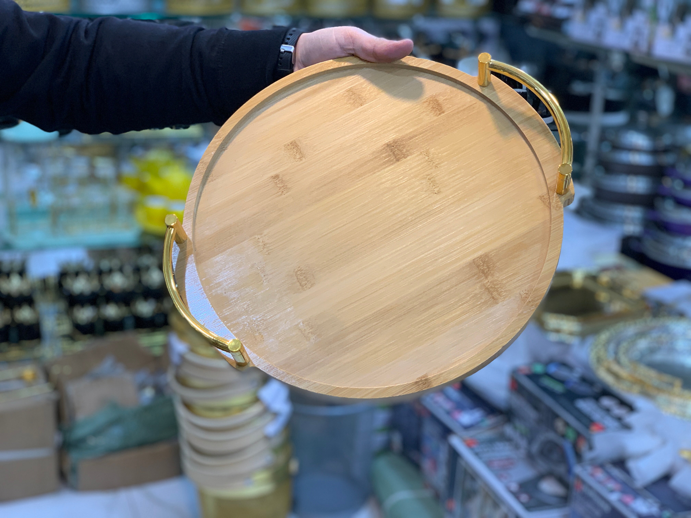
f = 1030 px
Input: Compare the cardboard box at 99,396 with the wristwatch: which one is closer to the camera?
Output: The wristwatch, it seems.
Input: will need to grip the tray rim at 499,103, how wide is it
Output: That'd be about 34.7 cm.
